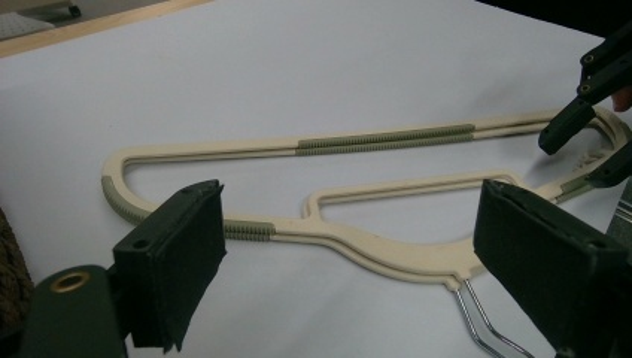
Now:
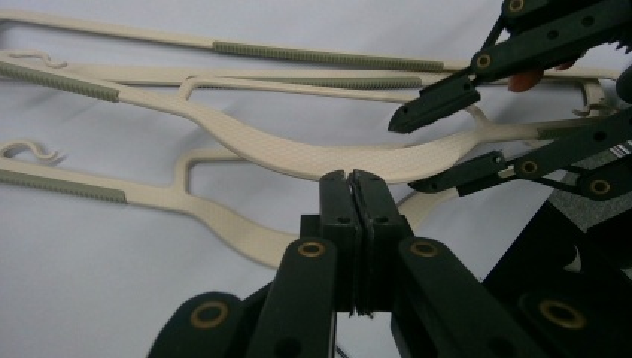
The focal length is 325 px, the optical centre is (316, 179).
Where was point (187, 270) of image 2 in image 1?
[316, 289]
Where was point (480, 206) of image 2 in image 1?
hidden
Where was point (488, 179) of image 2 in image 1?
moved
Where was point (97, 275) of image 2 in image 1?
[241, 295]
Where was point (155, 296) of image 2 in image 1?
[293, 311]
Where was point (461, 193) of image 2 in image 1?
moved
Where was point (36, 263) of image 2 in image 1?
hidden
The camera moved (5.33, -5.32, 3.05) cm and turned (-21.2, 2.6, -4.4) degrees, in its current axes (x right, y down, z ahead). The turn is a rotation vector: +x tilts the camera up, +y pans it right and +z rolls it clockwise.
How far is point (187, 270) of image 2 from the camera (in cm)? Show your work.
In image 1: (316, 289)
Lens distortion: small
With the camera's turn undone = (316, 289) rotated by (21.2, -2.6, 4.4) degrees = (298, 164)
Shift in x = 298 − 187 = 111 px
Pixels from centre = 298 − 316 = -18 px
Depth = (focal length × move right − pixels from centre × move ahead) ÷ shift = (325 × 5.33 − (-18) × 3.05) ÷ 111 = (1732.25 − (-54.9)) ÷ 111 = 1787.15 ÷ 111 = 16.1 cm
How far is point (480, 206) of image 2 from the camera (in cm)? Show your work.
In image 1: hidden, so can't triangulate
Estimated depth ≈ 18.9 cm
